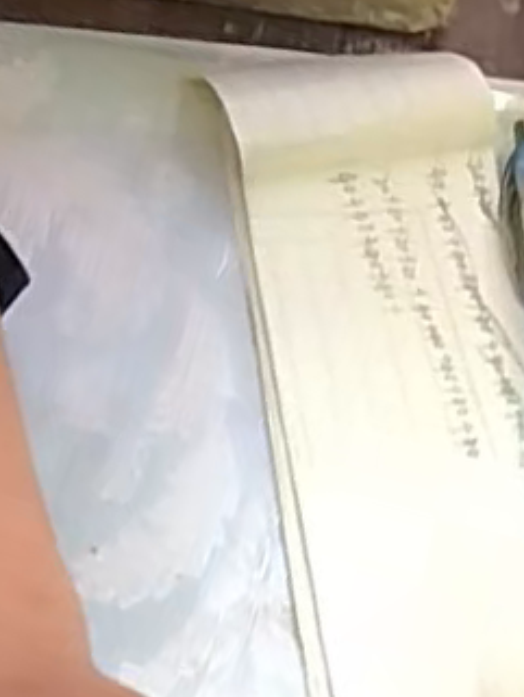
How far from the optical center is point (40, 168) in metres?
0.349

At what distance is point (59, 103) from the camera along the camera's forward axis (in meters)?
0.366

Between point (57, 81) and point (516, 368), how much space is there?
163 mm

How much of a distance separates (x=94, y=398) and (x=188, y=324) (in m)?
0.031

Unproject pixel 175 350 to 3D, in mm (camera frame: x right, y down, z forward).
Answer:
(-22, 0, 317)

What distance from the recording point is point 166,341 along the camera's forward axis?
0.319 m

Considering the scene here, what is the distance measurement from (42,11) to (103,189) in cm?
7.9

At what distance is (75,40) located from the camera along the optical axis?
0.380m

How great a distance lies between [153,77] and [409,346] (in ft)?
0.399

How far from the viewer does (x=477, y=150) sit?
0.349 metres

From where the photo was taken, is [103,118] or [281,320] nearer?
[281,320]

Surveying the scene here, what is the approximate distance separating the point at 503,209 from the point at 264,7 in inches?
4.18

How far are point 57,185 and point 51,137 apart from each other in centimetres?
2.1

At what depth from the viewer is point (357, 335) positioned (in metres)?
0.325

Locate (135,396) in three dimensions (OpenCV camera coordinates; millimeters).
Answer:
(-31, 12, 311)

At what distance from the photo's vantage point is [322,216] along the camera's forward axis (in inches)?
13.40

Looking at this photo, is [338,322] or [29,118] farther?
[29,118]

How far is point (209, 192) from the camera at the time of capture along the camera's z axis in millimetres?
348

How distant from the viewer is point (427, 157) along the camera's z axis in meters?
0.345

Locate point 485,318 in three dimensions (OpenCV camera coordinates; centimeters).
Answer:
(6.0, -0.8, 33.0)
